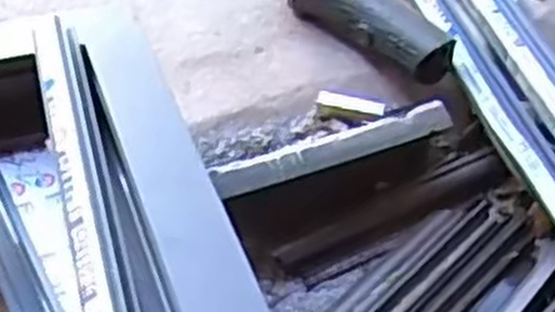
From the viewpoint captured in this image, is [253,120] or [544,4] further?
[544,4]

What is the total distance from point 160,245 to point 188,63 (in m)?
0.395

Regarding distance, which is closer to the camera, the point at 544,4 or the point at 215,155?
the point at 215,155

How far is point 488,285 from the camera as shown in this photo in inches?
32.09

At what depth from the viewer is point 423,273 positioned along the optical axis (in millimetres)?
813

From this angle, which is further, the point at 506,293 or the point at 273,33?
the point at 273,33

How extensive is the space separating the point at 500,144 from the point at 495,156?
30 mm

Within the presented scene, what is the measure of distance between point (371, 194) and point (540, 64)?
214 mm

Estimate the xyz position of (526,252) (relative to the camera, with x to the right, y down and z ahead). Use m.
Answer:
(0.236, 0.092, 0.849)

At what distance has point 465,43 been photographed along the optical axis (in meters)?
0.918

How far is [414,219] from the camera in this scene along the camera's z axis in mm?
849

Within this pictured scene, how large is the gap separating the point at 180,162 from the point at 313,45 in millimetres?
370

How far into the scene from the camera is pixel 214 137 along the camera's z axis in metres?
0.850

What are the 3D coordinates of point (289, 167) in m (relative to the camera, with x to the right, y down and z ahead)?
(0.010, 0.011, 0.780)

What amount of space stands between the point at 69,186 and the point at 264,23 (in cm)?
46.5

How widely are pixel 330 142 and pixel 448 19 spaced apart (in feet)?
0.770

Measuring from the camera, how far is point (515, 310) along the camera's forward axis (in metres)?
0.782

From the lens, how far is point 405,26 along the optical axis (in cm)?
87.4

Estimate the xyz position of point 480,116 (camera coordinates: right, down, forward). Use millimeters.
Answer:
(194, -37, 864)

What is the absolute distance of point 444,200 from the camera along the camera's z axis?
863 millimetres

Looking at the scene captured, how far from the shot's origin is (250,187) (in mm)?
773
